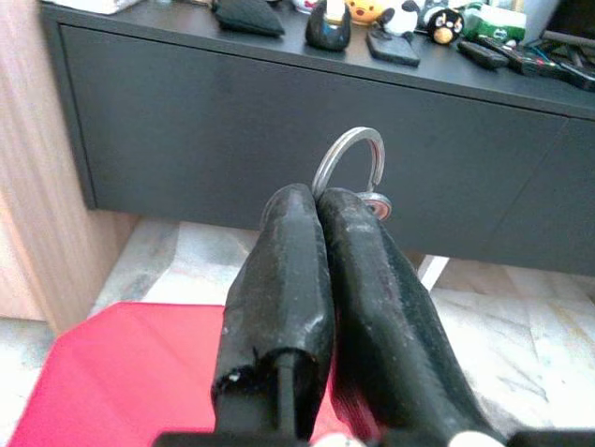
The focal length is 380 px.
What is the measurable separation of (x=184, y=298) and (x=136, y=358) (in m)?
0.536

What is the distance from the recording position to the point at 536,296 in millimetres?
954

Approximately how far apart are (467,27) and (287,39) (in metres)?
0.481

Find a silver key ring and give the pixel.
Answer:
(349, 156)

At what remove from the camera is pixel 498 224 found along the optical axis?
65.6cm

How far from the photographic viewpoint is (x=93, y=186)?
59.0cm

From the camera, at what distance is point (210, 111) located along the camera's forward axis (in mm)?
514

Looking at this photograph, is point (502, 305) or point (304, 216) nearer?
point (304, 216)

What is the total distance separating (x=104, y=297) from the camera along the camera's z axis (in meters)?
0.725

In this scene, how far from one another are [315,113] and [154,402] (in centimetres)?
40.9

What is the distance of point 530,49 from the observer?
0.739 metres

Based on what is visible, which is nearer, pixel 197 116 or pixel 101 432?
pixel 101 432

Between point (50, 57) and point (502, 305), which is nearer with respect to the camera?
point (50, 57)

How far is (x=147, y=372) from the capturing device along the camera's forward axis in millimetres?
240

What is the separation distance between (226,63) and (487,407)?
75.6cm

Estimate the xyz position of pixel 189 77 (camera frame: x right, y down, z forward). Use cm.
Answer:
(-14.2, -19.2, 48.4)

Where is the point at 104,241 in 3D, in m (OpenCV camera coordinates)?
(-0.371, 0.034, 0.714)

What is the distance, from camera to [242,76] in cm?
48.6
